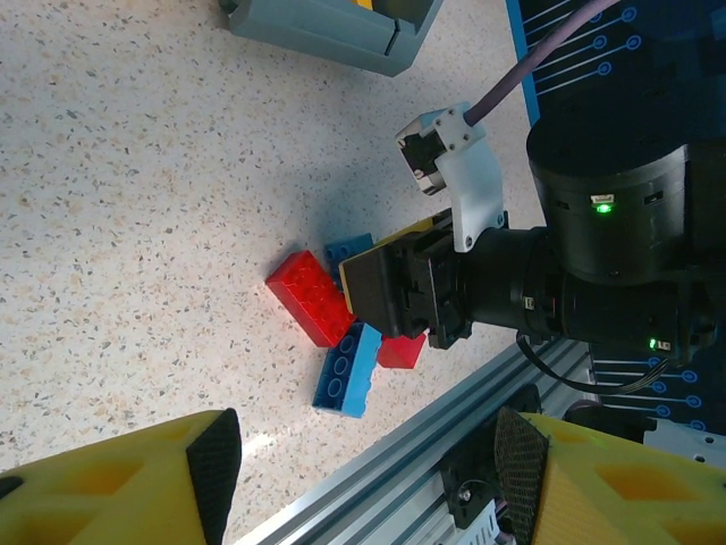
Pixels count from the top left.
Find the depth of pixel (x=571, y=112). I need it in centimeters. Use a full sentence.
Measured from the camera, pixel (x=571, y=112) is 17.2 cm away.

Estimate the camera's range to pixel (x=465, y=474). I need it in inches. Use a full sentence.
The estimated depth of pixel (x=465, y=474) from the camera is 16.3 in.

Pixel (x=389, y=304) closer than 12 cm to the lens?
no

